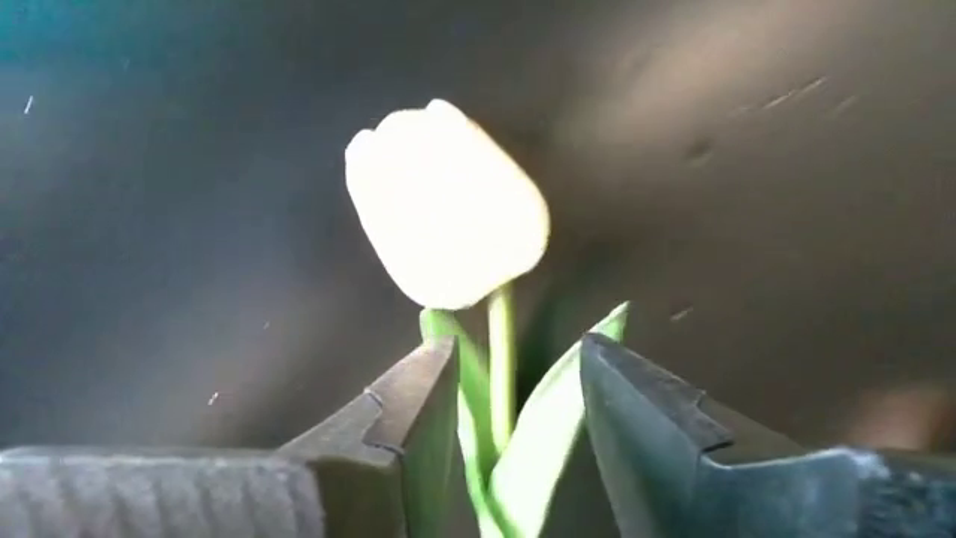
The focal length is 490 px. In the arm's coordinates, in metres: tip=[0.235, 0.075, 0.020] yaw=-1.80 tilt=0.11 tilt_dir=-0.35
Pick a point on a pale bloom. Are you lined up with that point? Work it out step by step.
Pale bloom: at (445, 202)
Going straight down, the gripper lands at: (516, 319)
Offset right in the image ~ -0.018 m
Offset up in the image ~ 0.034 m
Image right, in the arm's axes = (cos(yaw), sin(yaw)) = (cos(-1.80), sin(-1.80)) = (-0.227, -0.974)
Image up, in the arm's axes = (-sin(yaw), cos(yaw)) = (0.974, -0.227)
Move = offset right * image right + offset up * image up = -0.018 * (-0.227, -0.974) + 0.034 * (0.974, -0.227) = (0.037, 0.010) m
Goal = tip + move = (0.235, 0.075) + (0.037, 0.010) = (0.272, 0.085) m
Distance to move = sqrt(0.037**2 + 0.010**2) = 0.038 m
Lined up (within 0.02 m)? 0.038 >= 0.02, so no
